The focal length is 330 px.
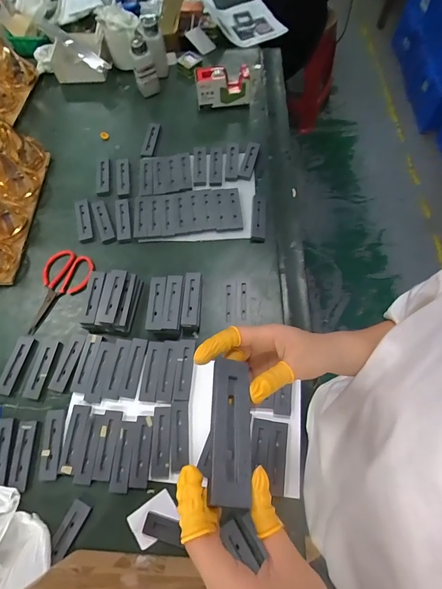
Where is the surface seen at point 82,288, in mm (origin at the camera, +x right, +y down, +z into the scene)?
(-286, -12, 688)

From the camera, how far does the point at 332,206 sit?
1596 millimetres

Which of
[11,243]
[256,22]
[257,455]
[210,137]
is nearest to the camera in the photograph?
[257,455]

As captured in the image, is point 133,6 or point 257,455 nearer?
point 257,455

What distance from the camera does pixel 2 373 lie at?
24.63 inches

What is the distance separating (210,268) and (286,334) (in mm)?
399

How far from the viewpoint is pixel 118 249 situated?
0.722 m

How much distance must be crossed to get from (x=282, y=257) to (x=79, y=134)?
607 millimetres

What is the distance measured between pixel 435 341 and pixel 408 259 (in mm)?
1422

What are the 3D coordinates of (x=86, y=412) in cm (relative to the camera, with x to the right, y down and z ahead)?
(-23.8, 20.9, 59.3)

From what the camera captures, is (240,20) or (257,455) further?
(240,20)

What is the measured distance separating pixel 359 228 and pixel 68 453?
147.3 centimetres

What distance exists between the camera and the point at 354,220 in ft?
5.185

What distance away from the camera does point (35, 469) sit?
555 millimetres

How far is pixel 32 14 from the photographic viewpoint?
100.5cm

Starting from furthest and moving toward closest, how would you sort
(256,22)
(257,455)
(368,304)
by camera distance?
(368,304), (256,22), (257,455)

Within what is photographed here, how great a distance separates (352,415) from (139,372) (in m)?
0.385

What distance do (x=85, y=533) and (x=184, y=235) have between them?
1.815 feet

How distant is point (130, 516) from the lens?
53.1cm

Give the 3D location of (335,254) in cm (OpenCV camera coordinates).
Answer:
(52.2, -18.4, 152.2)

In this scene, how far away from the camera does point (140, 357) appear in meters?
0.627

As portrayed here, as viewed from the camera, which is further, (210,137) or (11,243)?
(210,137)

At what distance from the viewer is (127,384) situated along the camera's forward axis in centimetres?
61.0
